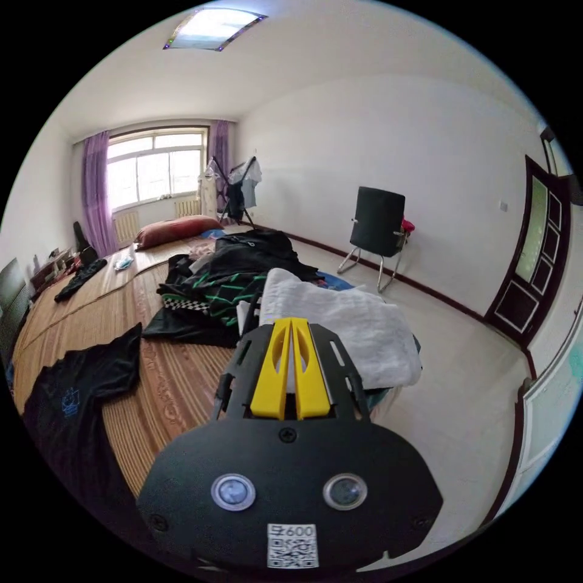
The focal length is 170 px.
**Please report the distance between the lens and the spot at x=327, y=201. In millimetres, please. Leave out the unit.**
3112

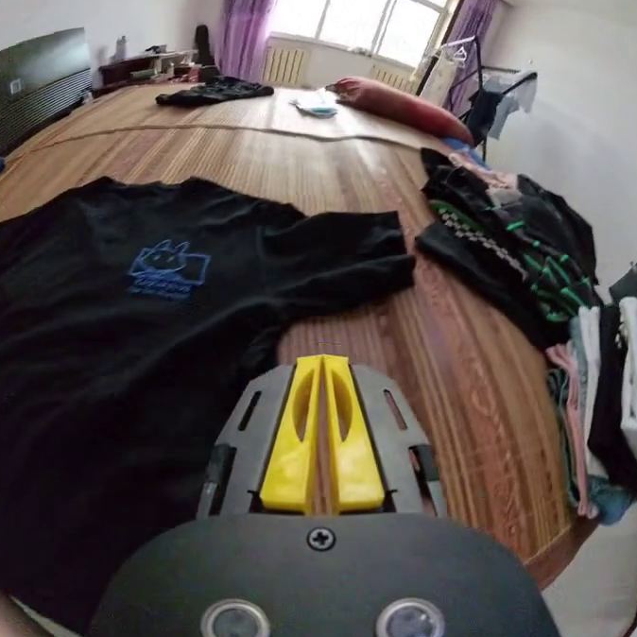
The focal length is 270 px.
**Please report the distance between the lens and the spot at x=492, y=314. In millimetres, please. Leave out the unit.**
442

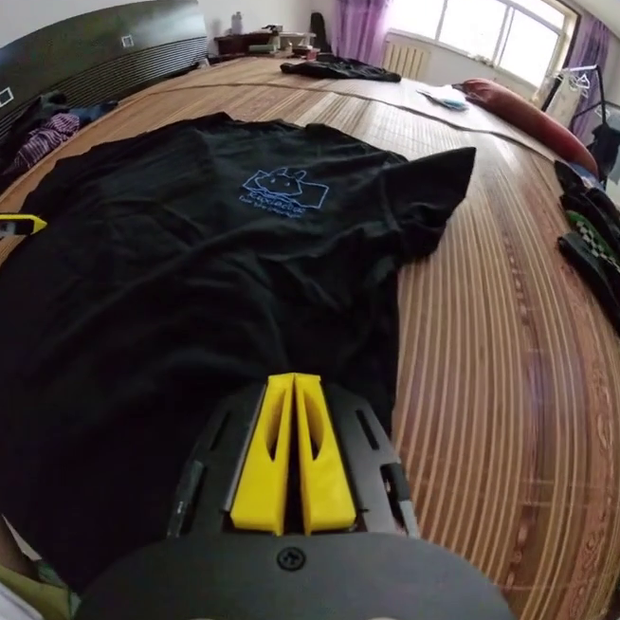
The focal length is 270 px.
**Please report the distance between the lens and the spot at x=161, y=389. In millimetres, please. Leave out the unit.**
217

